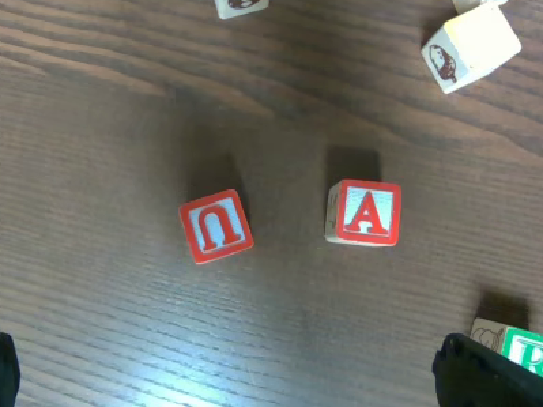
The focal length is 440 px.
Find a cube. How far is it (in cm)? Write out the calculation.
Location: (474, 44)
Opposite edges: (454, 19), (485, 73)
Apparent span = √((485 − 454)² + (73 − 19)²) = 62 px
Physical span ≈ 3.2 cm
Depth = focal length × physical span / apparent span = 440 × 3.2 / 62 = 22.7 cm
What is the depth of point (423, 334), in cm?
23.5
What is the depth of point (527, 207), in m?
0.241
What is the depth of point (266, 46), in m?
0.257
